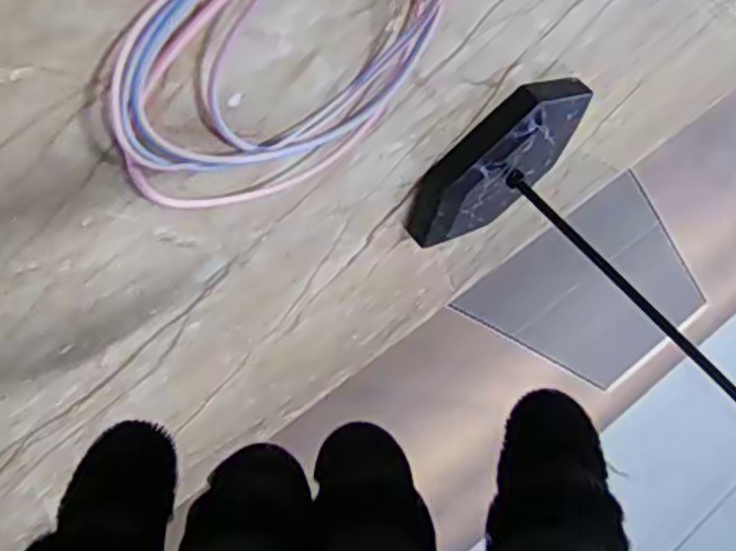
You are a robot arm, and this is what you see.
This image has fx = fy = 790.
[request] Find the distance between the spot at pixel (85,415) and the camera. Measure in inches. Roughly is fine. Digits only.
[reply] 11
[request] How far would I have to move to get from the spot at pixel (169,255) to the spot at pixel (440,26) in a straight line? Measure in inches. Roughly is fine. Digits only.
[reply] 4
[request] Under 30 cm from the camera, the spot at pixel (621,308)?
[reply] nope
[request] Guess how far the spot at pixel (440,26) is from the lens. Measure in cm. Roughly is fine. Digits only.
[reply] 22
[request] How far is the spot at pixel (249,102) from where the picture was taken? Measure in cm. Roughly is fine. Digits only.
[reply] 19
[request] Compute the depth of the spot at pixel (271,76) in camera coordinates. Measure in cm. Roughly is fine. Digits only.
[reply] 19
